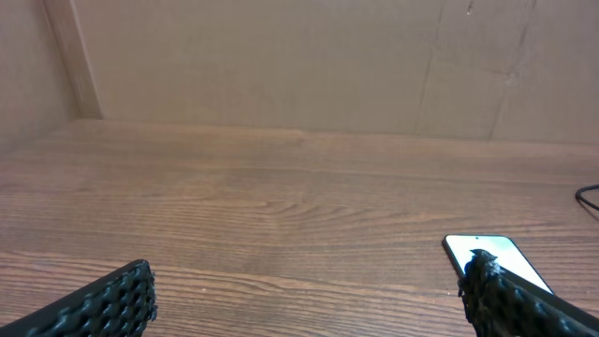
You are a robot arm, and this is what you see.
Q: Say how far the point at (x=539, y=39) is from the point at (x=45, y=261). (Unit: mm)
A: 760
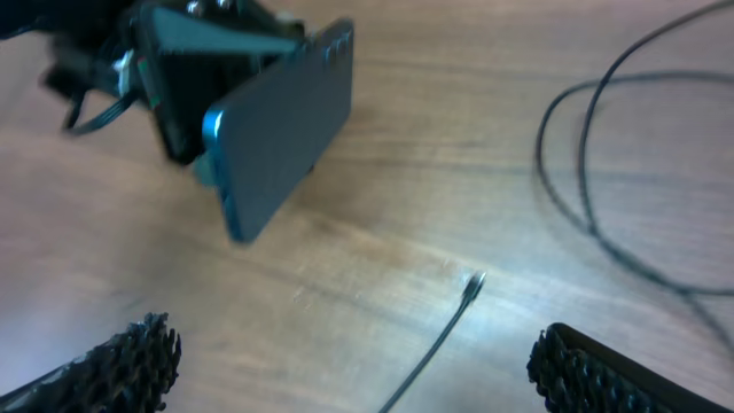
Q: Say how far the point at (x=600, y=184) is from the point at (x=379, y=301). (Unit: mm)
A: 235
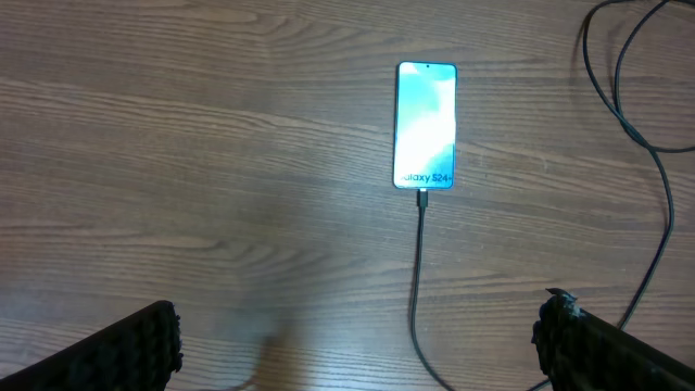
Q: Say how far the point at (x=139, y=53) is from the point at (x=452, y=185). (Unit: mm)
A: 416
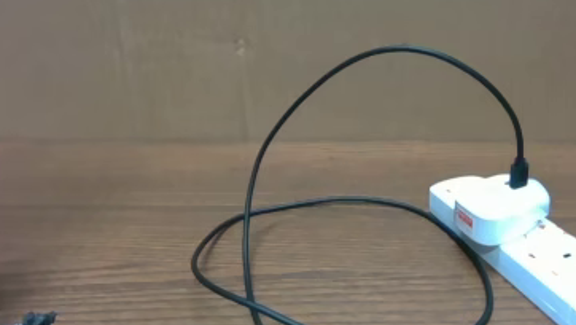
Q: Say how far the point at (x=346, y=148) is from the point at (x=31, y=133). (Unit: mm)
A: 422
